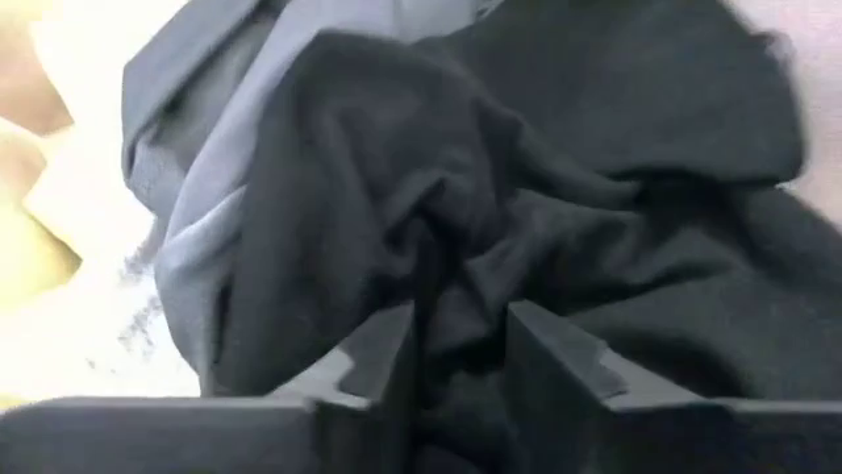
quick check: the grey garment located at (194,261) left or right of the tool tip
Pretty sure it's left.

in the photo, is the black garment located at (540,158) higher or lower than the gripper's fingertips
In the photo, the black garment located at (540,158) appears higher than the gripper's fingertips.

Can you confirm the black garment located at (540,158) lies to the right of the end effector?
Yes.

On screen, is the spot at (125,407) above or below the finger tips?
The spot at (125,407) appears below the finger tips in the 2D image.

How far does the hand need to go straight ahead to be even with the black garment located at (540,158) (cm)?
Estimated 2.7 cm.

